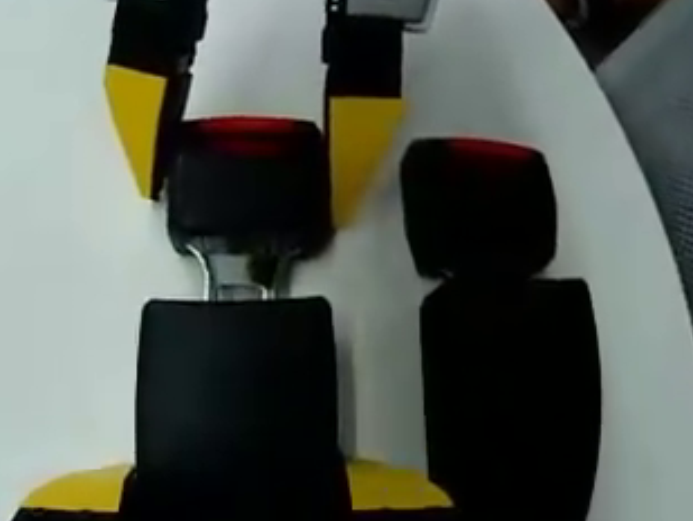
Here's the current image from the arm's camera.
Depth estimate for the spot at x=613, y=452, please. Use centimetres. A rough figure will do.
15

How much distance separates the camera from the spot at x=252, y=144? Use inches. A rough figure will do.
6

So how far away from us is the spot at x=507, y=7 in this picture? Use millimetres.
259

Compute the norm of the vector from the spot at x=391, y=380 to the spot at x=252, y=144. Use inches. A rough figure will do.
4

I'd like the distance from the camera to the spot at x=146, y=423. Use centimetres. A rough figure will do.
10

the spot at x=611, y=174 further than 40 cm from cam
no

